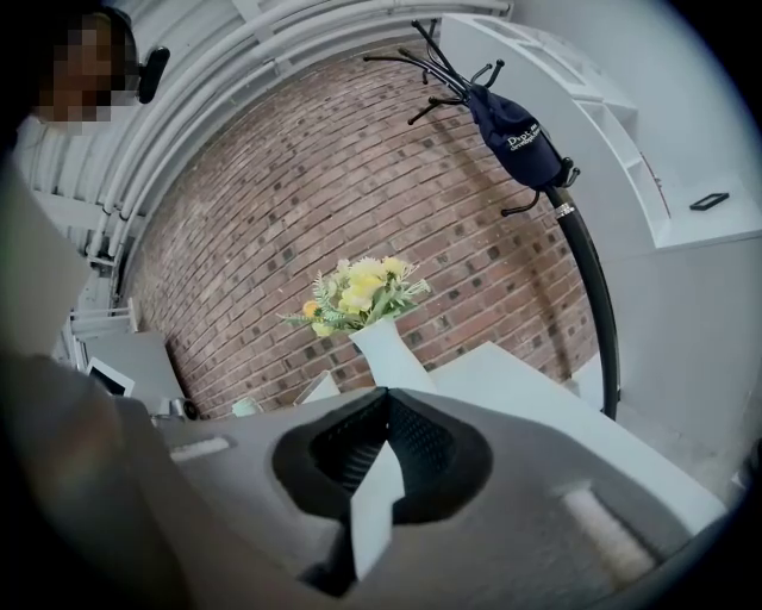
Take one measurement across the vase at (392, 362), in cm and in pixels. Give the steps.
Real span: about 7.5 cm
Edges: (373, 375), (411, 351)
Span in the image = sqrt((411 - 373)^2 + (375 - 351)^2) = 45 px
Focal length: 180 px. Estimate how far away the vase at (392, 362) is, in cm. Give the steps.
Depth = focal length * real span / span in the image = 180 * 7.5 / 45 = 30.0 cm
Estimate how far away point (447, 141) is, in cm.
54.3
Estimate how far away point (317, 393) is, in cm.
43.0
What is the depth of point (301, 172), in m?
0.605
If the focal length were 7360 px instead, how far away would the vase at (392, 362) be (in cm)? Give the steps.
Depth = focal length * real span / span in the image = 7360 * 7.5 / 45 = 1226.7 cm
